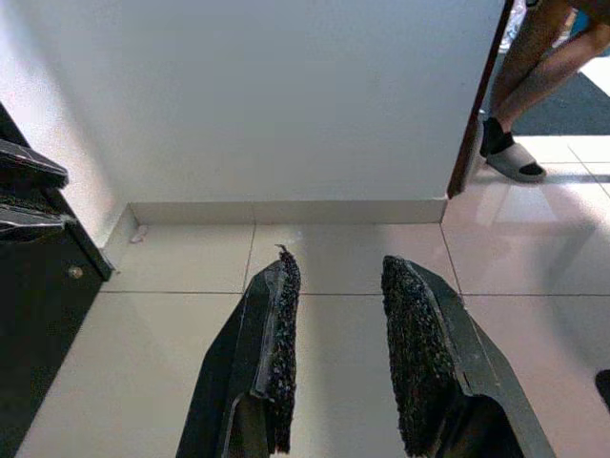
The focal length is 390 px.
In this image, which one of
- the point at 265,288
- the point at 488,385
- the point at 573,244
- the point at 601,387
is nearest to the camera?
the point at 488,385

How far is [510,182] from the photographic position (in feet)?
4.079

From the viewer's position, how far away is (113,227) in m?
1.093

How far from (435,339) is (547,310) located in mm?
1025

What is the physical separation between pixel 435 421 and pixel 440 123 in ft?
3.205

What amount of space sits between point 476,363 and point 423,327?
11 millimetres

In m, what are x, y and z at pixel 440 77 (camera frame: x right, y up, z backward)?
(0.313, 0.338, -0.878)

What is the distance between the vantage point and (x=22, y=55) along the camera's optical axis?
2.609 ft

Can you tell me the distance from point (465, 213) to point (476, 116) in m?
0.321

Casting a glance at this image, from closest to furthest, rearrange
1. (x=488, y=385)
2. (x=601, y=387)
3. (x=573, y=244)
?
(x=488, y=385) → (x=601, y=387) → (x=573, y=244)

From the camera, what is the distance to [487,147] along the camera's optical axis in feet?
3.850

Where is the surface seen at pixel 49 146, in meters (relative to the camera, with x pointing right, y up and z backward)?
(-0.586, 0.180, -0.873)

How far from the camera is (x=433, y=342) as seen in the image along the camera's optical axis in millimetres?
74

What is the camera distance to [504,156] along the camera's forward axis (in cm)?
124.1

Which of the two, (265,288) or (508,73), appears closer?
(265,288)

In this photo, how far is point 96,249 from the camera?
1.023 m

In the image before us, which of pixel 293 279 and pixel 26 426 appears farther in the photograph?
pixel 26 426

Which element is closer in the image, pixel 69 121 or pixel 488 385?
pixel 488 385

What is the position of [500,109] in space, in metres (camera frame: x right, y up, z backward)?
(0.572, 0.337, -1.111)

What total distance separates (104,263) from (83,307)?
0.128m

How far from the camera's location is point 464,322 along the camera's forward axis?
0.077m

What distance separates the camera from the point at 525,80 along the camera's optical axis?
106.9 centimetres
